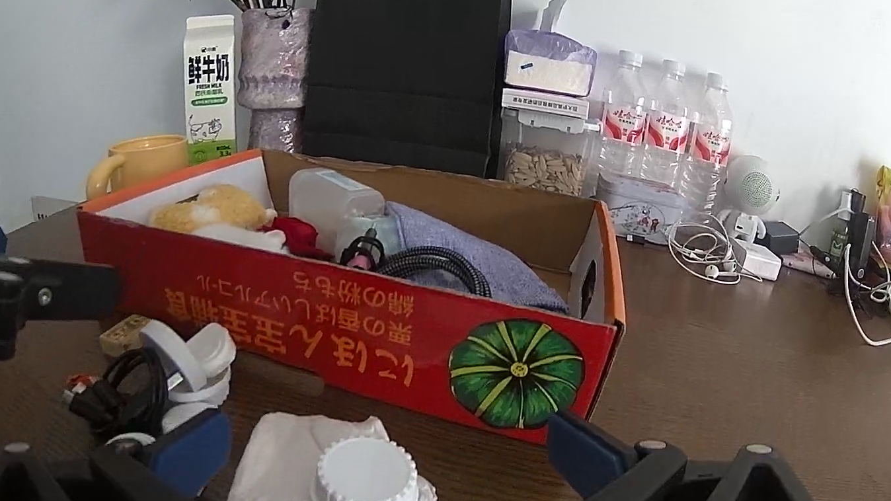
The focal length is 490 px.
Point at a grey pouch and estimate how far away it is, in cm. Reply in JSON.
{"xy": [492, 254], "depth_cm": 31.6}
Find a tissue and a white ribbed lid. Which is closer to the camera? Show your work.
Tissue: at (284, 455), depth ≈ 19.4 cm
White ribbed lid: at (365, 488), depth ≈ 16.1 cm
Compare the depths: 16.1 < 19.4
Closer to the camera: white ribbed lid
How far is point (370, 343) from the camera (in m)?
0.227
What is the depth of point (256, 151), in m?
0.457
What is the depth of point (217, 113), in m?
0.623
